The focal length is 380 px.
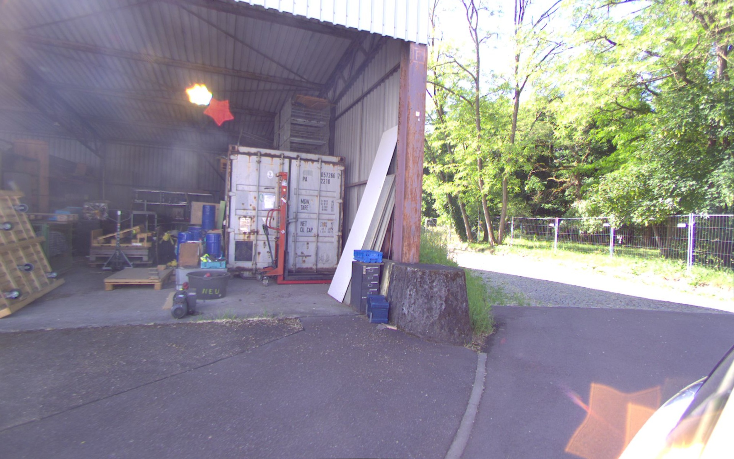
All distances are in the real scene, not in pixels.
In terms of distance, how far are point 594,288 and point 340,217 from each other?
6.32 meters

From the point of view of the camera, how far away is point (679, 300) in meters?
7.80

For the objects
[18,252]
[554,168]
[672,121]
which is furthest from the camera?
[554,168]

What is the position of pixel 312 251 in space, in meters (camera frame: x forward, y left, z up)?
(8.20, 1.07, -0.54)

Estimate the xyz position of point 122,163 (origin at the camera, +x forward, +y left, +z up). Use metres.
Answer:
(16.71, 10.56, 2.59)

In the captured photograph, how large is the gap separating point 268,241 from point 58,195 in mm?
10703

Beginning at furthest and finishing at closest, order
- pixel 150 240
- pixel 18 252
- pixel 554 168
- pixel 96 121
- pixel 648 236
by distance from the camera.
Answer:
pixel 554 168 > pixel 648 236 > pixel 96 121 > pixel 150 240 > pixel 18 252

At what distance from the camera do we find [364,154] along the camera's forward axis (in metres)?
8.04

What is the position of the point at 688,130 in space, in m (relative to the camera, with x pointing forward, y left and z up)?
(12.29, -10.56, 2.95)

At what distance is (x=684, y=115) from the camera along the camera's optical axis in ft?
37.1

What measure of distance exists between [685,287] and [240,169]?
11756mm

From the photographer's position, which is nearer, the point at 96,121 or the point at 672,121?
the point at 672,121

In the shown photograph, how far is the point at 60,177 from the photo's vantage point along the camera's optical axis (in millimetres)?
11429

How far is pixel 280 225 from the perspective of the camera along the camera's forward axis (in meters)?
7.26

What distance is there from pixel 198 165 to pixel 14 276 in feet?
43.9

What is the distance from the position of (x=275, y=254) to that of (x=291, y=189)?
4.41ft

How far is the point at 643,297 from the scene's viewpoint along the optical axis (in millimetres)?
8085

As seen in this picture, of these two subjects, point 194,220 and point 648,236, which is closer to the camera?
point 194,220

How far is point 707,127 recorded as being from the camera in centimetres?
1331

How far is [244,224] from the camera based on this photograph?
303 inches

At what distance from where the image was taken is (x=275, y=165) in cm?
783

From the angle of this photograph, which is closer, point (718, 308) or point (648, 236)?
point (718, 308)

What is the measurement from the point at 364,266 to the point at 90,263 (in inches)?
246
